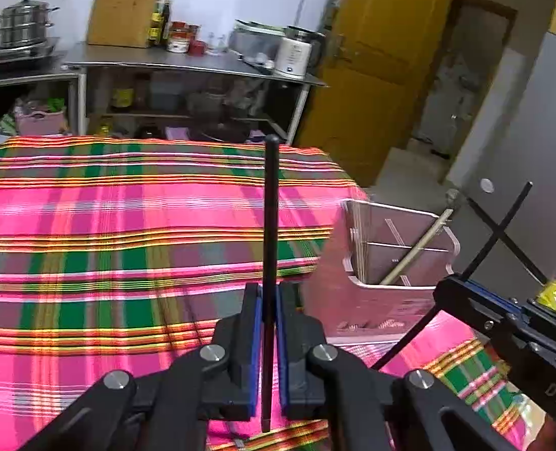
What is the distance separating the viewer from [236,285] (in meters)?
0.371

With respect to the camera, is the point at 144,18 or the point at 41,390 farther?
the point at 144,18

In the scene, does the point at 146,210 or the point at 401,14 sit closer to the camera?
the point at 146,210

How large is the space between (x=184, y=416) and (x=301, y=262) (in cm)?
38.1

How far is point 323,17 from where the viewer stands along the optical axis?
1.561 metres

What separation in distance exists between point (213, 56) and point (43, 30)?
82.8 centimetres

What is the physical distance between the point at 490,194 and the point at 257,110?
1.272 metres

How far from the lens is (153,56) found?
110.8 cm

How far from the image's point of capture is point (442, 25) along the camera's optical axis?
4.941 feet

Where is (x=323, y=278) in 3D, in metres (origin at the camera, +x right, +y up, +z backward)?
(0.051, -0.060, -0.344)

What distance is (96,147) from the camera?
0.507m

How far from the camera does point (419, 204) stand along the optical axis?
2.318 metres

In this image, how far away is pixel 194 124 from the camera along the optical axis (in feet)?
4.836

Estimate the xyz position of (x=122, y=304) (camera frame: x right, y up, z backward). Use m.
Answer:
(-0.166, -0.088, -0.300)

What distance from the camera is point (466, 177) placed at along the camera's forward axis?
2.627 m

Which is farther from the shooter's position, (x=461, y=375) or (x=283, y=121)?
(x=283, y=121)

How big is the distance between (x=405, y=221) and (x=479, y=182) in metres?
0.930
